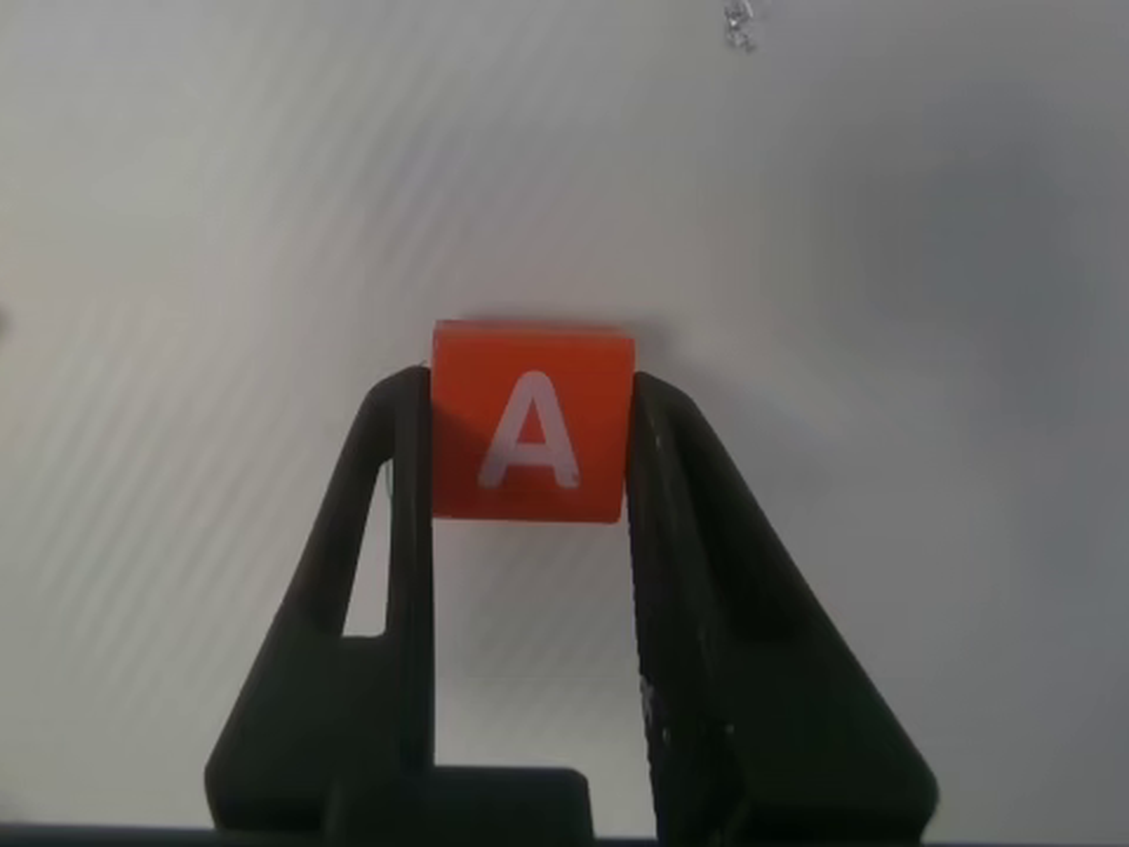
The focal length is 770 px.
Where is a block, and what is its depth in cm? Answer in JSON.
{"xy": [528, 424], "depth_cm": 11.4}
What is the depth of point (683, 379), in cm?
13.2
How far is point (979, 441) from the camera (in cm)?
13.7
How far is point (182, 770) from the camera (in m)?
0.148
